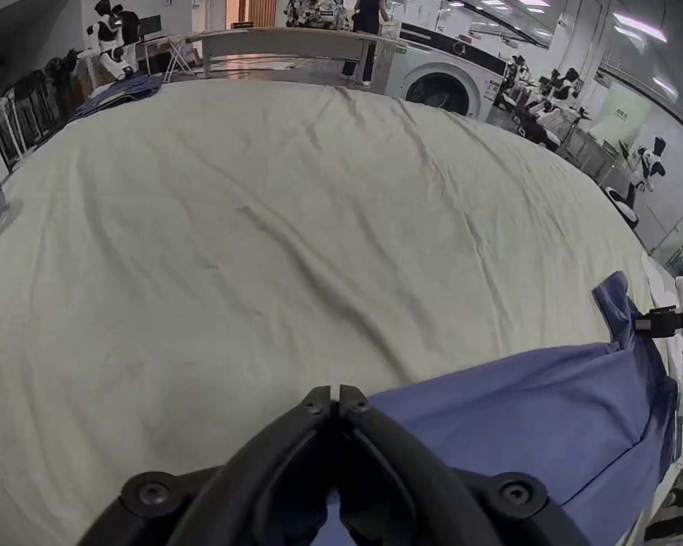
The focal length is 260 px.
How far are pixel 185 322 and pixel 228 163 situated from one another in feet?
0.70

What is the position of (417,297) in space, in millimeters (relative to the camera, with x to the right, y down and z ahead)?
(67, 22, 221)

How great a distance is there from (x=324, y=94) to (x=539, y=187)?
1.813 ft

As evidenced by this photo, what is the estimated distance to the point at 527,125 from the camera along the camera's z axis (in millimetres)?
2924

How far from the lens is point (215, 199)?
9.58 inches

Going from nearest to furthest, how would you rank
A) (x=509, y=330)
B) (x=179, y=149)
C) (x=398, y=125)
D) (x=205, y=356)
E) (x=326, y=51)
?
(x=205, y=356) < (x=509, y=330) < (x=179, y=149) < (x=398, y=125) < (x=326, y=51)

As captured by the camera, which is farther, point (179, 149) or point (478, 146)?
point (478, 146)

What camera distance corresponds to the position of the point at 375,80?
1.03 metres

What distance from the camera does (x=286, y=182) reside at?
280mm

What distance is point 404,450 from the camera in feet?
0.23

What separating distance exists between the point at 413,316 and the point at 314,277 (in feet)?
0.29

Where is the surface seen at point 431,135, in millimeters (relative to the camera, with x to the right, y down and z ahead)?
(190, -287, 467)

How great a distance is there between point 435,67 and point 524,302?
1.26m

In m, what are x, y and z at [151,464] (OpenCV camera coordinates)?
(-0.123, 0.126, 0.104)

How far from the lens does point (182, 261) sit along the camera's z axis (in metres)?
0.19

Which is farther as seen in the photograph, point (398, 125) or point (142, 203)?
point (398, 125)

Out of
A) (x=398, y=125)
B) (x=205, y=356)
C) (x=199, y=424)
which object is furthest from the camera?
(x=398, y=125)

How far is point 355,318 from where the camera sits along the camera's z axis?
197mm

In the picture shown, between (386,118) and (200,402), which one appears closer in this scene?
(200,402)

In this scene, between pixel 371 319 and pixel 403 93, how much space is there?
1.31m

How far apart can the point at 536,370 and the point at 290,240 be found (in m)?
0.24

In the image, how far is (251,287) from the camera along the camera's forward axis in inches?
7.65

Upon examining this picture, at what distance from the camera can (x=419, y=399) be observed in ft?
0.48
